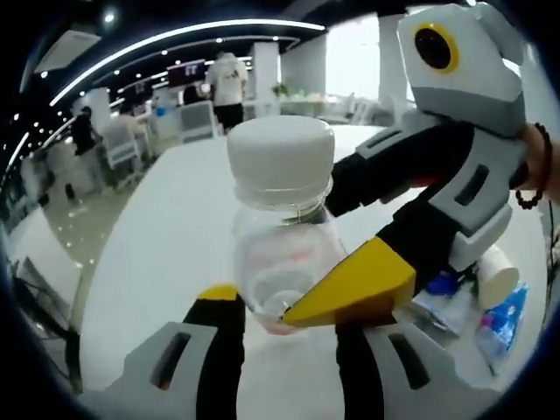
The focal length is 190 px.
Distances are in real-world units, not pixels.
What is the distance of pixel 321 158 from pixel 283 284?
53 millimetres

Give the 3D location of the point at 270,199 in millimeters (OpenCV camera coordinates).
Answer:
(-5, -2, 62)

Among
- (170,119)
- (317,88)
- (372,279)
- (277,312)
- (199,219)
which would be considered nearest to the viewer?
(372,279)

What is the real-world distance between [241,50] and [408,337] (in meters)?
6.126

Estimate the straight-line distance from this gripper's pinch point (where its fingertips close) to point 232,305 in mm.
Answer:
53

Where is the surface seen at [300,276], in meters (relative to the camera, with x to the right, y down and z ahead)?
(0.006, 0.030, 0.073)

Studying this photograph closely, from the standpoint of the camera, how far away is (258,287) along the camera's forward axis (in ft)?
0.248

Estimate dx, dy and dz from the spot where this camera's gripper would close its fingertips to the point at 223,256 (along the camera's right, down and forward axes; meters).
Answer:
(-0.081, 0.016, 0.103)

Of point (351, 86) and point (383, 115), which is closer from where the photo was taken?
point (383, 115)

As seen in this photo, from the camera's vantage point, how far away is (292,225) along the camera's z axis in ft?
0.229

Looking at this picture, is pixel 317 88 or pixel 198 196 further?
pixel 317 88

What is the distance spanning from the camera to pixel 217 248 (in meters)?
0.238

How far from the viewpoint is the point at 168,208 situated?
31.6 centimetres

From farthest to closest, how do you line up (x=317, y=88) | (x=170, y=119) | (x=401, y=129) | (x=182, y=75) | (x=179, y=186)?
(x=317, y=88) → (x=170, y=119) → (x=182, y=75) → (x=179, y=186) → (x=401, y=129)

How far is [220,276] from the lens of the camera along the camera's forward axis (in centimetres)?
20.3

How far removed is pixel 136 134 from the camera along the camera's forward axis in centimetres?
180.7

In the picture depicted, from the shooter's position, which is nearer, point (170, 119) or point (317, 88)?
point (170, 119)

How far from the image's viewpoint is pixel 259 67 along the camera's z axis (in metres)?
4.040

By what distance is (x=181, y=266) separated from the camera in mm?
209

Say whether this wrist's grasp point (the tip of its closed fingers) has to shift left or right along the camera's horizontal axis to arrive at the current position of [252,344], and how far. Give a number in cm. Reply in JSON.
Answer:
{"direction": "left", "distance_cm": 3.0}

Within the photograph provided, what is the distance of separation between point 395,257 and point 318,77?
501.9 cm

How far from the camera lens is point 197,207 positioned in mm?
318

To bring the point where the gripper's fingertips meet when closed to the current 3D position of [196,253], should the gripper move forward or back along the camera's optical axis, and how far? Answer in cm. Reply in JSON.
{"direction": "forward", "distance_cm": 10.6}

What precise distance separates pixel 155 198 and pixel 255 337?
1.218ft

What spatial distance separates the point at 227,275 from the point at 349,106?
8.944 feet

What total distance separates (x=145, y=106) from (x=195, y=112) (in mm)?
1383

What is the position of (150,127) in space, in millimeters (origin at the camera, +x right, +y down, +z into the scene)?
(-2229, -1279, 2211)
